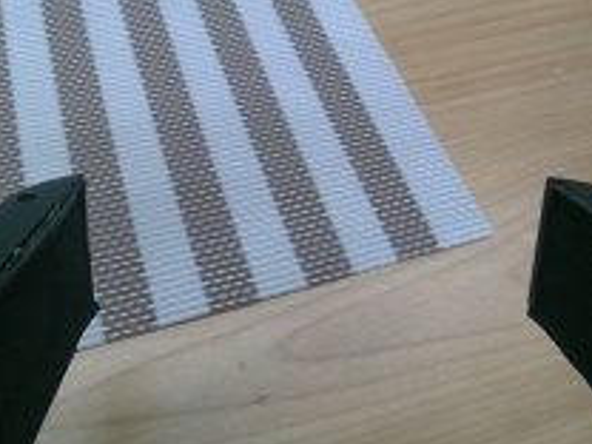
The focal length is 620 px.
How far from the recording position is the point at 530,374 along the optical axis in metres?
0.138

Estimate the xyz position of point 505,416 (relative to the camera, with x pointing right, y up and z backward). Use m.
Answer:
(0.043, -0.040, -0.133)

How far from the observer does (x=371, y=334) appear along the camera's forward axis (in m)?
0.138

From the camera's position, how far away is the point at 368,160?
0.160 m

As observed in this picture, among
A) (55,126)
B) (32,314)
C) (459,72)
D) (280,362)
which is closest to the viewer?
(32,314)

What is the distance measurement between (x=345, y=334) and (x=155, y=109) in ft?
0.248

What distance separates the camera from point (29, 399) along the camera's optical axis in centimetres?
7.4

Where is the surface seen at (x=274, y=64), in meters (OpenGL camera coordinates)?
(-0.006, 0.045, -0.174)

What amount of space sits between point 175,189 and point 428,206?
0.205 ft

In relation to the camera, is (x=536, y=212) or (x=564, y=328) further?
(x=536, y=212)

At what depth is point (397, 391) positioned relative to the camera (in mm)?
132

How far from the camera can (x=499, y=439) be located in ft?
0.427

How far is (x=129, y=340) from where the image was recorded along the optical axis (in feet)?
0.423

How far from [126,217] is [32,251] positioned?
0.069 metres

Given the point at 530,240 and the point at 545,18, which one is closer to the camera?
the point at 530,240

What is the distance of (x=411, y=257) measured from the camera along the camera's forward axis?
0.148m

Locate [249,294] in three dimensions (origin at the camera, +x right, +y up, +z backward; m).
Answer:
(-0.011, -0.016, -0.137)

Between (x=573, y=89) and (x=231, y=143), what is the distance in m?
0.103

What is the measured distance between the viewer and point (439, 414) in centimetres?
13.1

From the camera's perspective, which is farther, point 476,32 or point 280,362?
point 476,32

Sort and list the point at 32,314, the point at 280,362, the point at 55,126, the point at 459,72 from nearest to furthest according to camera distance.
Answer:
the point at 32,314, the point at 280,362, the point at 55,126, the point at 459,72

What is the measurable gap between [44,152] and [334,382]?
0.088 m
